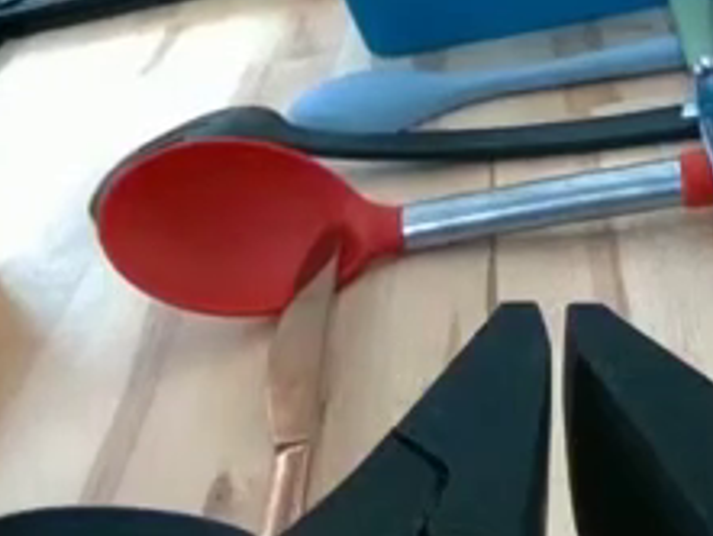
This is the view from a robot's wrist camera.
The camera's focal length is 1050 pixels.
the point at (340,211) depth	40cm
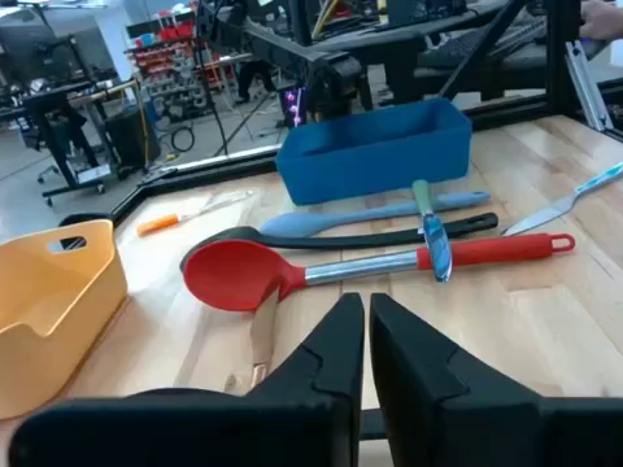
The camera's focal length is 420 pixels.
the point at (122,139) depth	425cm
